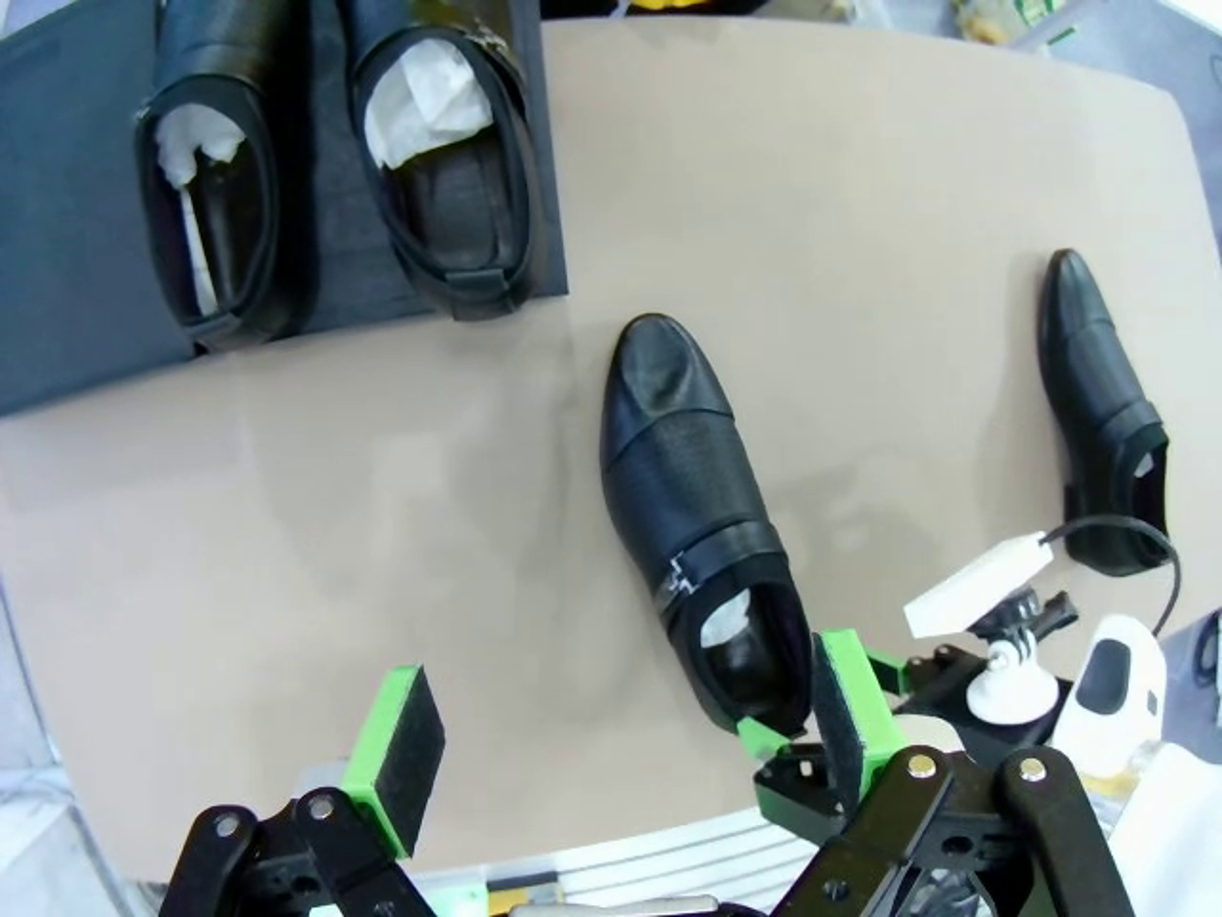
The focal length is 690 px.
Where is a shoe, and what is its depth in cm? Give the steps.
Location: (680, 488)
Opposite edges: (632, 557), (765, 507)
Size in pixels = sqrt((765 - 632)**2 + (557 - 507)**2) = 142 px
Actual size ~ 8.4 cm
Distance from the camera = focal length * actual size / size in pixels = 690 * 8.4 / 142 = 40.8 cm
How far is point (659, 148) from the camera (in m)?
0.441
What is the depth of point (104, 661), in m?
0.400
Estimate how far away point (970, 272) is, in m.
0.487
